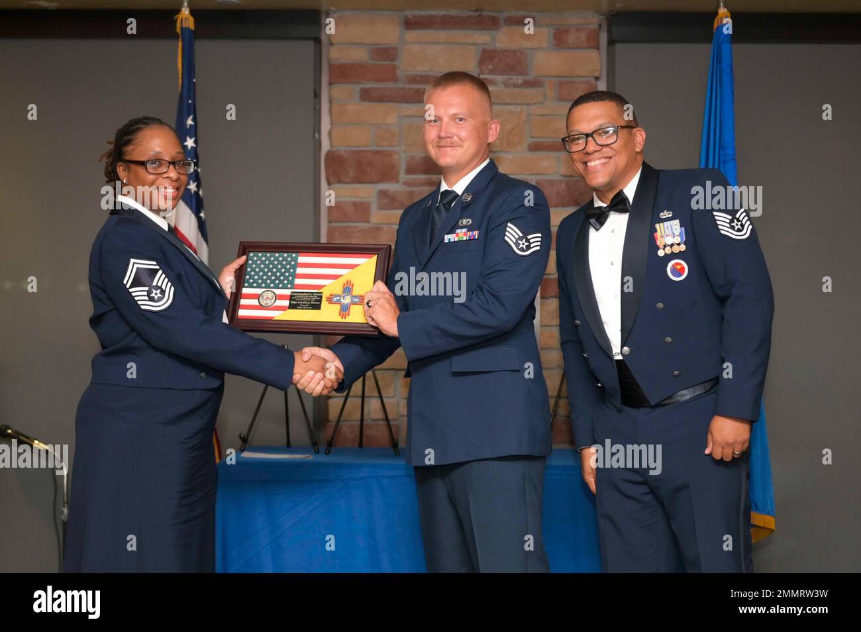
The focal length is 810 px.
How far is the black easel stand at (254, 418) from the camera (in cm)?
324.8
